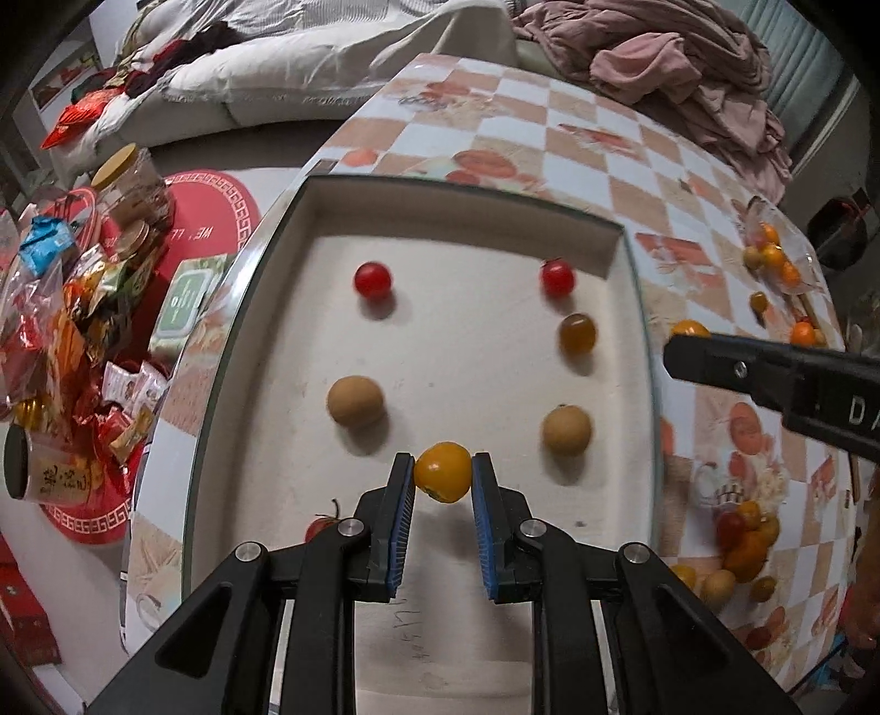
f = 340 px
Guess how far the shallow white tray at (466, 361) is from the lens. Roughly is fine. 7 inches
Please tell me the depth of the yellow tomato at (441, 472) as seen from the camera. Roughly is fine. 4 inches
Let me know whether the dark tomato at (371, 279) exceeds 2 inches in width. no
